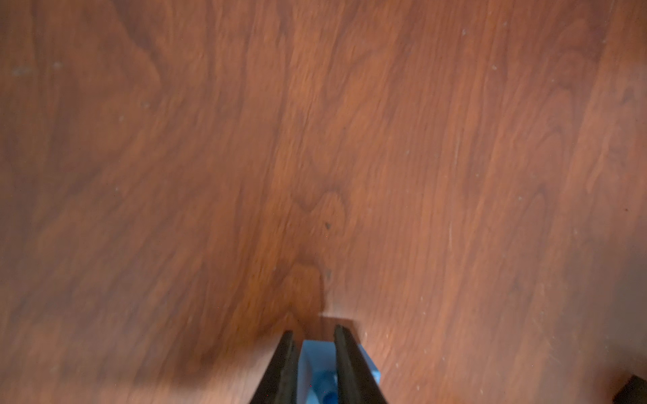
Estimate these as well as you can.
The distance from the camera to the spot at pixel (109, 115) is 80 mm.
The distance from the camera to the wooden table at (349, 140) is 104 mm.
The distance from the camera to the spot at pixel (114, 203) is 82 mm.
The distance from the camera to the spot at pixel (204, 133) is 88 mm.
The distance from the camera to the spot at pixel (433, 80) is 113 mm.
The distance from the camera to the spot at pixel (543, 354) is 153 mm.
